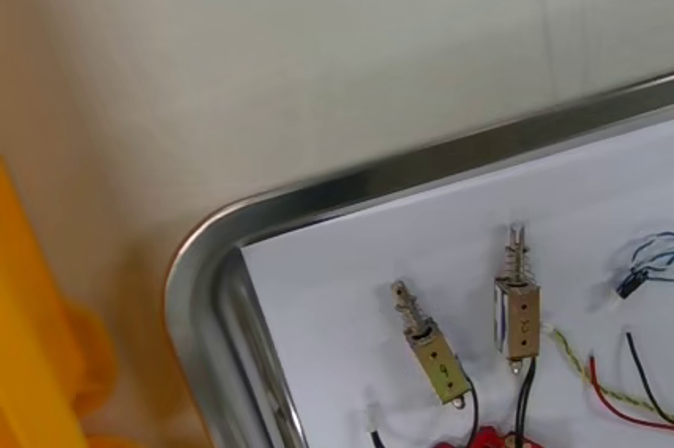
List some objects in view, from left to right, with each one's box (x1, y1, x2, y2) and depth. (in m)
small metal solenoid: [391, 281, 470, 409], 0.238 m
small metal solenoid: [494, 226, 540, 374], 0.238 m

